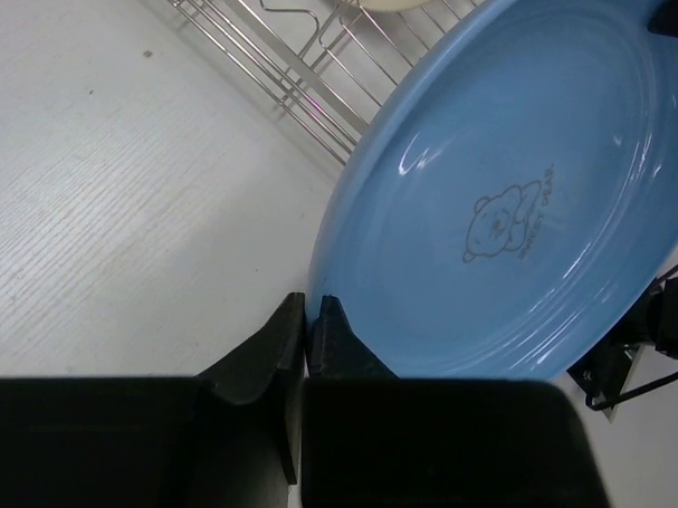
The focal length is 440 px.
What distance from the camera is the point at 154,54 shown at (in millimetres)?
349

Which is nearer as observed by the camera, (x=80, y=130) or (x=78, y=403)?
(x=78, y=403)

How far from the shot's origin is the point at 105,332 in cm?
31.9

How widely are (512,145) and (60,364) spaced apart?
32.1cm

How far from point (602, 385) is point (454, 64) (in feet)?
1.76

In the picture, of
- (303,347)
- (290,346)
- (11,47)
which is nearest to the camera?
(290,346)

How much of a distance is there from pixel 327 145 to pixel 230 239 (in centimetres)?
12.6

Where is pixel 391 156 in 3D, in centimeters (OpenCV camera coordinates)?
(1.6, -2.9, 13.2)

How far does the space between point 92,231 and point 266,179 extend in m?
0.14

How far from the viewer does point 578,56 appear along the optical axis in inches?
5.93

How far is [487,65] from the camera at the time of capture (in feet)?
0.44

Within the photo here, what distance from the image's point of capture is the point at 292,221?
15.25 inches

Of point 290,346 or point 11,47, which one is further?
point 11,47

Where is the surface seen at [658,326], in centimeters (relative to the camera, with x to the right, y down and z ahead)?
(33.7, 7.7, 46.5)

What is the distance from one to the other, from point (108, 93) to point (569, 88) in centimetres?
32.1

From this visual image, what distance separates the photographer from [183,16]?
0.36 metres

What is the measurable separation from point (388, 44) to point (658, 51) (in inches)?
12.64

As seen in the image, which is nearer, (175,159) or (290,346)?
(290,346)

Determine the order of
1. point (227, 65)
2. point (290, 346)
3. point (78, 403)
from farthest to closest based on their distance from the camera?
1. point (227, 65)
2. point (290, 346)
3. point (78, 403)

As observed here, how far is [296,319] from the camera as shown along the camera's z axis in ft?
0.39

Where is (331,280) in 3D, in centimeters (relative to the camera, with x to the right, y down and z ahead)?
(-0.2, 0.8, 13.4)

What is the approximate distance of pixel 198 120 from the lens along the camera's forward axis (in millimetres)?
360

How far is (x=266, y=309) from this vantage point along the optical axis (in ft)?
1.22
